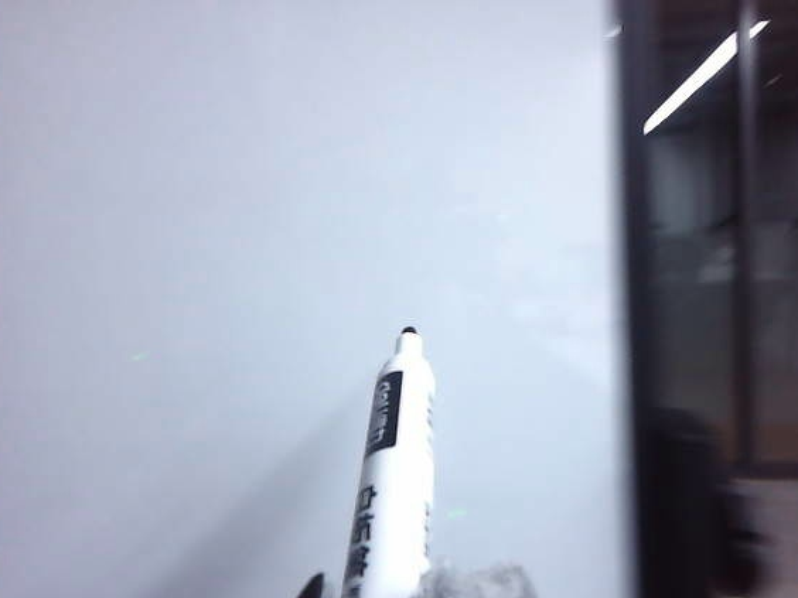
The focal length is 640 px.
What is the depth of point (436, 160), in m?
0.271
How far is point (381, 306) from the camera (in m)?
0.280
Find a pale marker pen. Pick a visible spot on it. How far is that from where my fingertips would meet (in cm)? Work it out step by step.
Where the fingertips would meet: pixel (380, 587), depth ≈ 9.6 cm
Pale marker pen: pixel (386, 547), depth ≈ 10.9 cm
Ahead = object depth - fingertip depth = 10.9 - 9.6 = 1.3 cm
Right of the fingertips ≈ 0.0 cm
Down from the fingertips ≈ -0.2 cm
Distance = sqrt(ahead^2 + right^2 + down^2) = sqrt(1.3^2 + 0.0^2 + (-0.2)^2) = 1.3 cm
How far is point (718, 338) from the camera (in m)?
2.814
